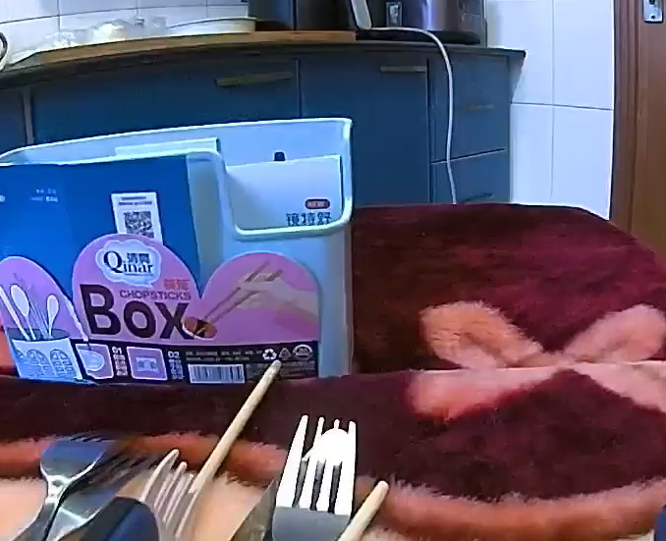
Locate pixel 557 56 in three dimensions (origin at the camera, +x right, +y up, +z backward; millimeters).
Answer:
(563, 567, -1415)

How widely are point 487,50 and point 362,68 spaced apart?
0.44 m

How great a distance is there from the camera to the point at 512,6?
1457mm

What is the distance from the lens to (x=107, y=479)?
0.627 feet

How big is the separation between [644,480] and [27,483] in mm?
228

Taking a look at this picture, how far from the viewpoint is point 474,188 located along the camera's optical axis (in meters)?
1.47

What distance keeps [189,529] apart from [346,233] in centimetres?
13.9

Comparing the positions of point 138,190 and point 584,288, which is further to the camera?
point 584,288

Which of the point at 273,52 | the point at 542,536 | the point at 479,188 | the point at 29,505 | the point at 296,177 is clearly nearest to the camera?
the point at 542,536

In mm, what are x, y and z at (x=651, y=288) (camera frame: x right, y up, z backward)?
(195, -8, -333)

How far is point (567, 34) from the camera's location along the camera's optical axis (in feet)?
4.53

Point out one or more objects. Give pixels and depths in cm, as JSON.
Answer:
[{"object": "smooth pale plastic utensil box", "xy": [295, 257], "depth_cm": 25.2}, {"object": "printed paper sleeve", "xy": [147, 287], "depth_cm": 25.2}]

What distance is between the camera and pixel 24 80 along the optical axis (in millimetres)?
641

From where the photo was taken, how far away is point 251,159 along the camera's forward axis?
0.30 metres

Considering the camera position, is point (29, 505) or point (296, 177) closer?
point (29, 505)

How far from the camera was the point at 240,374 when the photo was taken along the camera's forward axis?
272 millimetres

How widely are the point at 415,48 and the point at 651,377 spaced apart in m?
1.06

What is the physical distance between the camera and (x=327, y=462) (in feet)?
0.66
